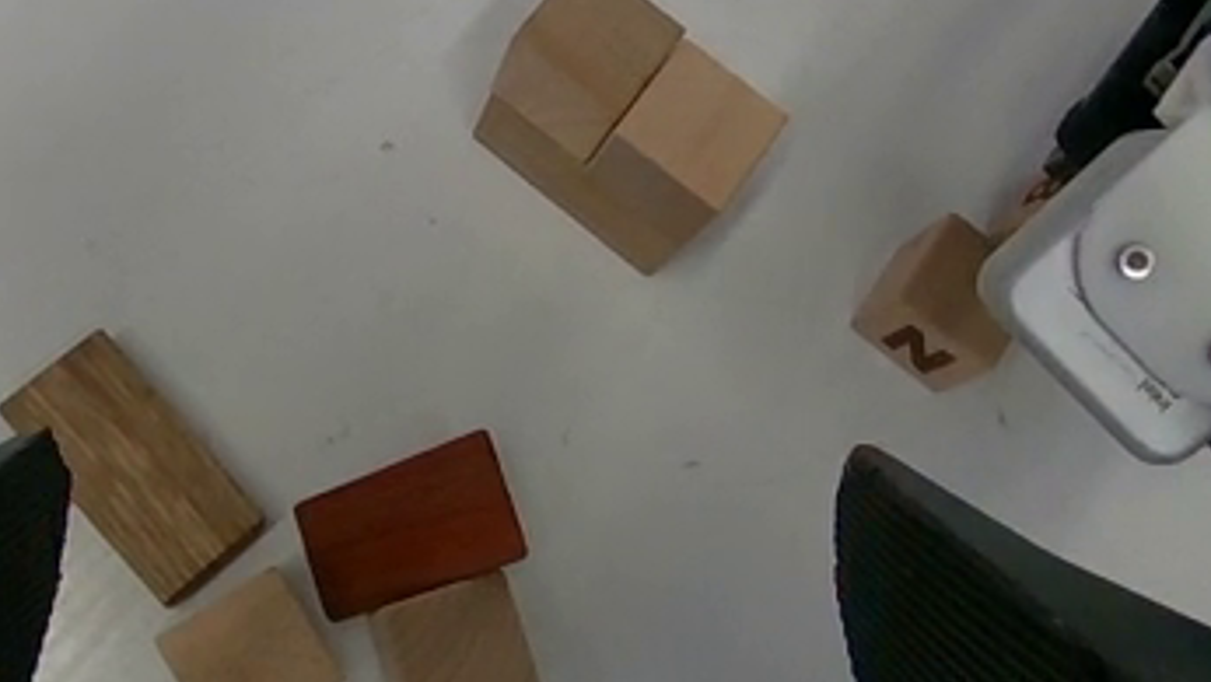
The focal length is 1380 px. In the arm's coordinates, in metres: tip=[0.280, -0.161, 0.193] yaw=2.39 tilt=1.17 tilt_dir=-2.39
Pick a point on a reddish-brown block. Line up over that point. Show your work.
Reddish-brown block: at (418, 526)
Where the gripper would land: (353, 590)
Gap right in the image ≈ 0.013 m
Gap up in the image ≈ 0.014 m
Image right, in the arm's axes = (cos(yaw), sin(yaw)) = (cos(2.39), sin(2.39)) = (-0.731, 0.683)
Image up, in the arm's axes = (-sin(yaw), cos(yaw)) = (-0.683, -0.731)
Move = gap right * image right + gap up * image up = 0.013 * (-0.731, 0.683) + 0.014 * (-0.683, -0.731) = (-0.019, -0.001) m
New position = tip + move = (0.280, -0.161) + (-0.019, -0.001) = (0.261, -0.162) m
Distance to move = sqrt((-0.019)^2 + (-0.001)^2) = 0.019 m
Lined up before moving (within 0.02 m)? 0.019 < 0.02, so yes
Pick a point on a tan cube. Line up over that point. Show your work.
Tan cube: at (925, 316)
Where the gripper would land: (353, 590)
Gap right in the image ≈ 0.137 m
Gap up in the image ≈ 0.069 m
Image right, in the arm's axes = (cos(yaw), sin(yaw)) = (cos(2.39), sin(2.39)) = (-0.731, 0.683)
Image up, in the arm's axes = (-sin(yaw), cos(yaw)) = (-0.683, -0.731)
Move = gap right * image right + gap up * image up = 0.137 * (-0.731, 0.683) + 0.069 * (-0.683, -0.731) = (-0.147, 0.043) m
New position = tip + move = (0.280, -0.161) + (-0.147, 0.043) = (0.133, -0.118) m
Distance to move = sqrt((-0.147)^2 + 0.043^2) = 0.153 m
Lined up before moving (within 0.02 m)? 0.153 >= 0.02, so no
